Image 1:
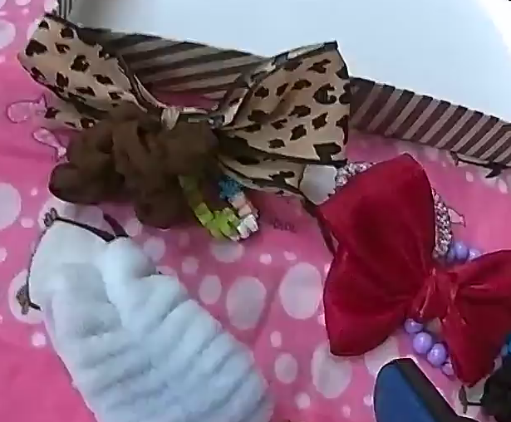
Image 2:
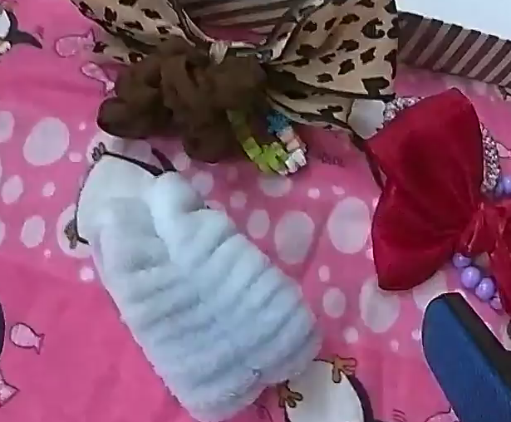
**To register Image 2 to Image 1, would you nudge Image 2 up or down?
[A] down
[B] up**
A

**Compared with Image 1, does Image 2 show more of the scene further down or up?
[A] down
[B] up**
A

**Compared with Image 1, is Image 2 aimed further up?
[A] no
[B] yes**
A

